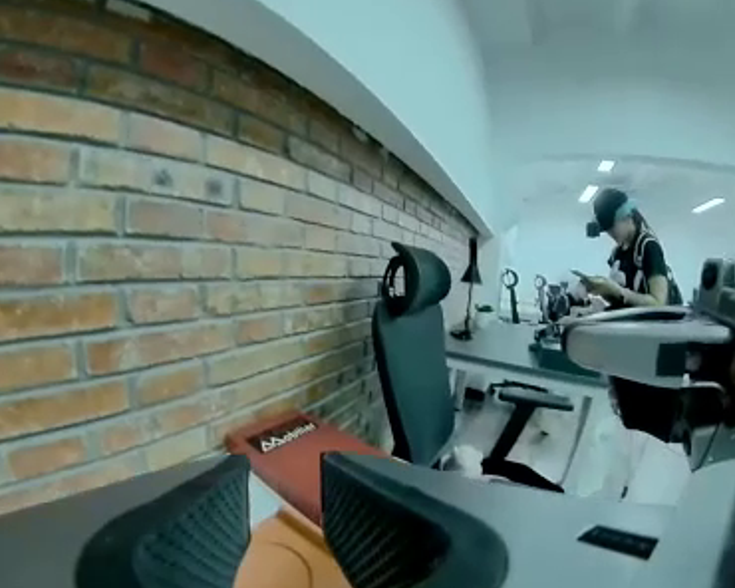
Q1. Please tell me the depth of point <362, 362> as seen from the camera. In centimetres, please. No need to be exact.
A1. 86

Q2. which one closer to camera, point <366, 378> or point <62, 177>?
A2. point <62, 177>

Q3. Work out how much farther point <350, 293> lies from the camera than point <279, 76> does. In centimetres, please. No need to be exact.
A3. 29

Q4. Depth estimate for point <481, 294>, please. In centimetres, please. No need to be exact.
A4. 251

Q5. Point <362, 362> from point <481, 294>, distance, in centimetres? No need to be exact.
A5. 191

